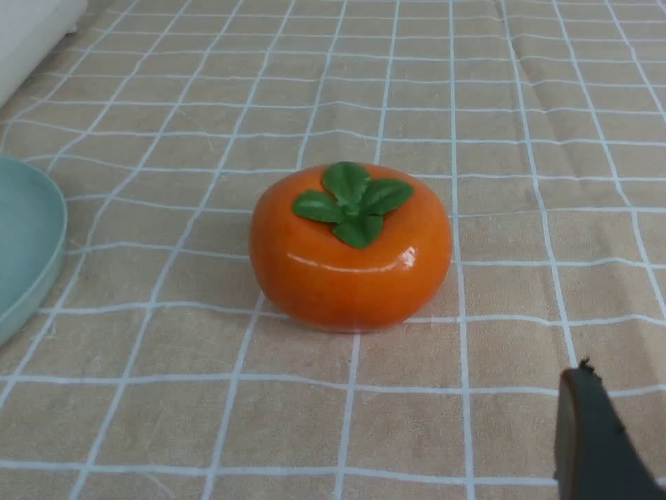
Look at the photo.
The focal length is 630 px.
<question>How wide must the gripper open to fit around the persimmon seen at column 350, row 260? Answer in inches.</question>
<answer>3.4 inches</answer>
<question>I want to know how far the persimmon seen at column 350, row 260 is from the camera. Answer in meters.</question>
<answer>0.254 meters</answer>
